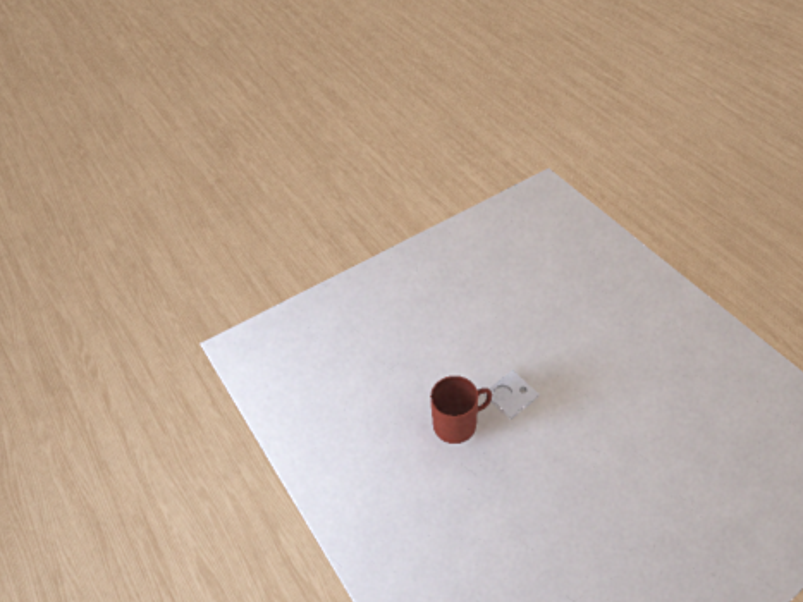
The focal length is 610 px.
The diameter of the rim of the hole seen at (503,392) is 36 millimeters.
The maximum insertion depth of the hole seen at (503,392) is 9 millimeters.
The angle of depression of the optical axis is 50°.
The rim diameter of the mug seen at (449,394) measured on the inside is 76 millimeters.
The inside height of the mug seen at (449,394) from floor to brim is 97 millimeters.
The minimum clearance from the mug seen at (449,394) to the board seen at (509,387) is 25 millimeters.
